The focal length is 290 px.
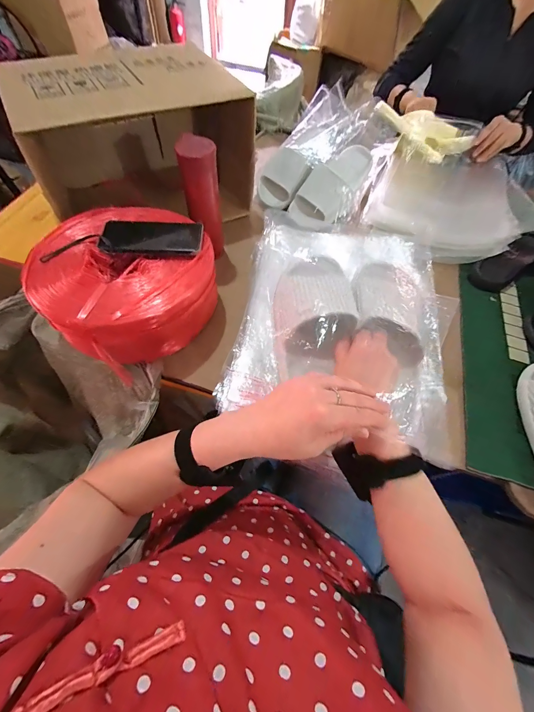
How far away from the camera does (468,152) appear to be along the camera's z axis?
82.4cm

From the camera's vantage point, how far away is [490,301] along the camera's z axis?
670mm

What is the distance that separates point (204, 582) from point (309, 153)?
849 mm

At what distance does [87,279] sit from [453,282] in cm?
77.3

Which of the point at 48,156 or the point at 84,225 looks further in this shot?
the point at 48,156

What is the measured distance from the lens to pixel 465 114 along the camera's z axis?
3.087 ft

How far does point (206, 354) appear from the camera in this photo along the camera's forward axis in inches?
21.66

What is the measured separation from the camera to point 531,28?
2.623 ft

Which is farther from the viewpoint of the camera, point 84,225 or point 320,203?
point 320,203

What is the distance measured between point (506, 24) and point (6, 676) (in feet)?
4.874

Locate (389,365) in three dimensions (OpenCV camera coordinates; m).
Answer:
(0.155, 0.012, 0.367)

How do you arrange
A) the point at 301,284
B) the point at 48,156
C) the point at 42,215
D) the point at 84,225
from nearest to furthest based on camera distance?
the point at 301,284 → the point at 84,225 → the point at 48,156 → the point at 42,215

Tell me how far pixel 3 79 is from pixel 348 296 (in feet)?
2.281

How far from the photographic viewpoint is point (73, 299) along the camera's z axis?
0.461m

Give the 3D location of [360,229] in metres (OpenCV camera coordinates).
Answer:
(0.237, -0.322, 0.740)

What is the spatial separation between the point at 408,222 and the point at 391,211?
57 mm

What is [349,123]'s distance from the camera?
0.710m

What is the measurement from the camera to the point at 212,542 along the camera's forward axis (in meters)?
0.357

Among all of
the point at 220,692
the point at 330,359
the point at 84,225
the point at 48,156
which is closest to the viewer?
the point at 220,692

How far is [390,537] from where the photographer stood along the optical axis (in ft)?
1.056

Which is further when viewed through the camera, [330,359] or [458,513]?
[458,513]

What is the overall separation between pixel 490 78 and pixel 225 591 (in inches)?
55.06

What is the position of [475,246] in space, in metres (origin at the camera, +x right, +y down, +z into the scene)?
(0.497, -0.261, 0.694)
